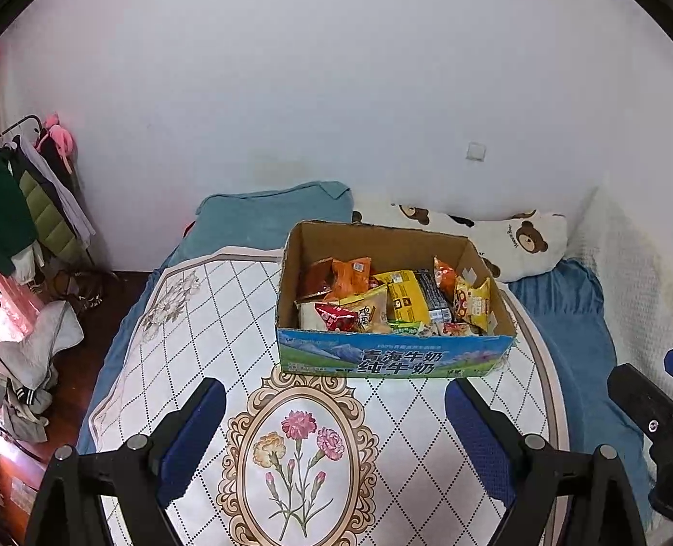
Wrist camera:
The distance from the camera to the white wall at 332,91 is 37.2 inches.
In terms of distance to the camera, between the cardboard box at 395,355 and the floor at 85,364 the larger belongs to the floor.
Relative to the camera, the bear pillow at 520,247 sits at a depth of 40.6 inches.
